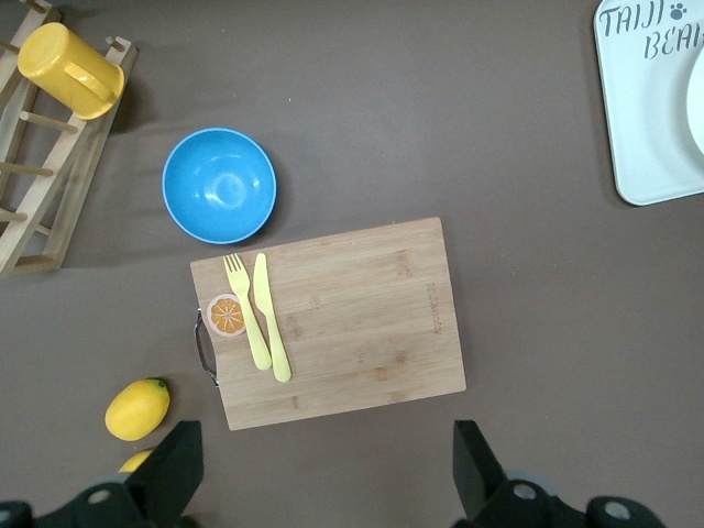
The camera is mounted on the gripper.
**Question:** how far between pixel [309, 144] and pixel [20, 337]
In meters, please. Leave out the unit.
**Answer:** 0.472

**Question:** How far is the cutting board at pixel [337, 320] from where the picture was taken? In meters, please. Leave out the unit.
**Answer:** 0.562

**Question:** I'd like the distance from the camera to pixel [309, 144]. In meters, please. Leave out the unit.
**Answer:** 0.546

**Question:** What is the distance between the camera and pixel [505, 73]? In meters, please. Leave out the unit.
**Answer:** 0.536

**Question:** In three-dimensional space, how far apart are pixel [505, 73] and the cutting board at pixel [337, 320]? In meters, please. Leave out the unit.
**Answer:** 0.382

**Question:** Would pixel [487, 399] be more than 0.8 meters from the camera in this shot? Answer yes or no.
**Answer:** no

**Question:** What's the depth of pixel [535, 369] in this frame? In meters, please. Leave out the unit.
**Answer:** 0.585

